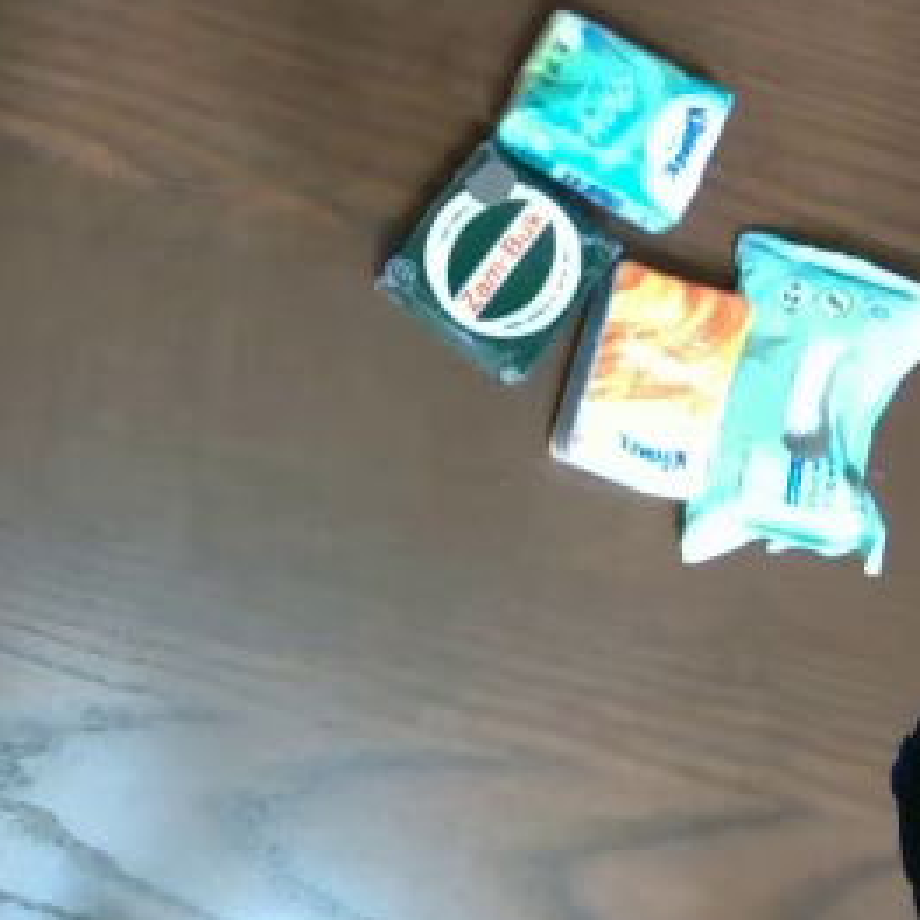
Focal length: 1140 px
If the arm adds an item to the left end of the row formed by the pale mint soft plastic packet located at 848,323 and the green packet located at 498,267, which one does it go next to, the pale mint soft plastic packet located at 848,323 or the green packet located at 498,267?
the green packet
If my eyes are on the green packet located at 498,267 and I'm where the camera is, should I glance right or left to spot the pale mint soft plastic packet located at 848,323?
right
